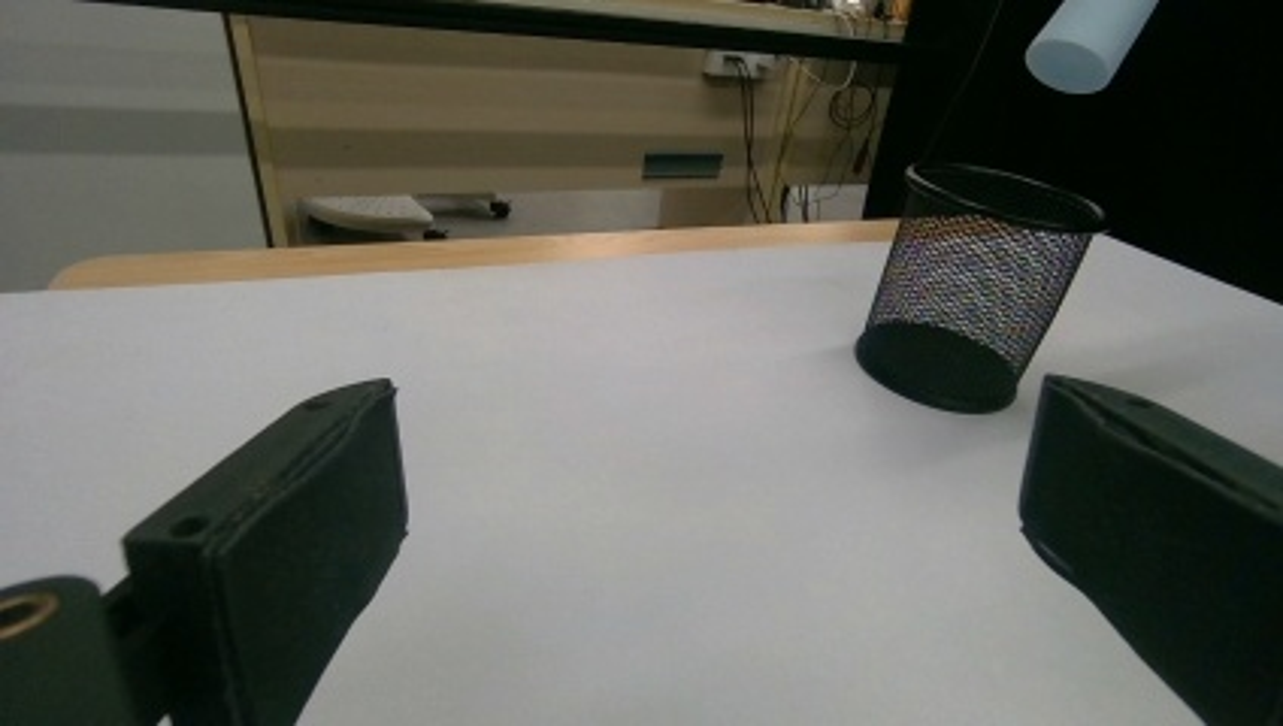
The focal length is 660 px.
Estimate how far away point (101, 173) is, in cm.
106.1
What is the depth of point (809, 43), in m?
1.253
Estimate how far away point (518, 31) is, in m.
0.995
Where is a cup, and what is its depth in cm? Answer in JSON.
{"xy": [997, 234], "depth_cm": 27.2}
